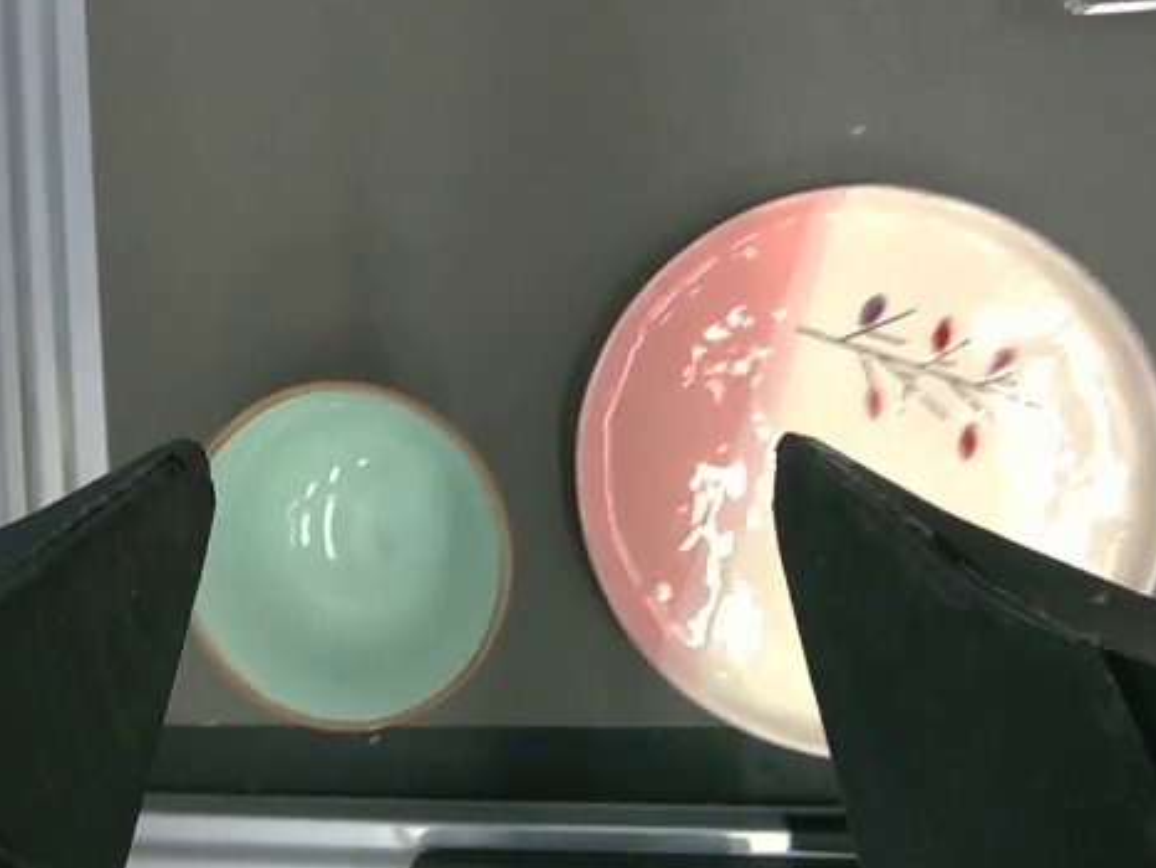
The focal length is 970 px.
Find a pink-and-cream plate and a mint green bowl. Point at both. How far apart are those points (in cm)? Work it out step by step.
Pink-and-cream plate: pixel (901, 326), depth ~ 35.6 cm
Mint green bowl: pixel (351, 603), depth ~ 37.0 cm
Gap in the image plane ~ 23.1 cm
Depth gap = 37.0 - 35.6 = 1.4 cm
Total distance = sqrt(gap in the image plane**2 + depth gap**2) = sqrt(23.1**2 + 1.4**2) = 23.1 cm
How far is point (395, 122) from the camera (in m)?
0.40
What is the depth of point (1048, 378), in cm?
34.7
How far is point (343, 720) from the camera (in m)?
0.33
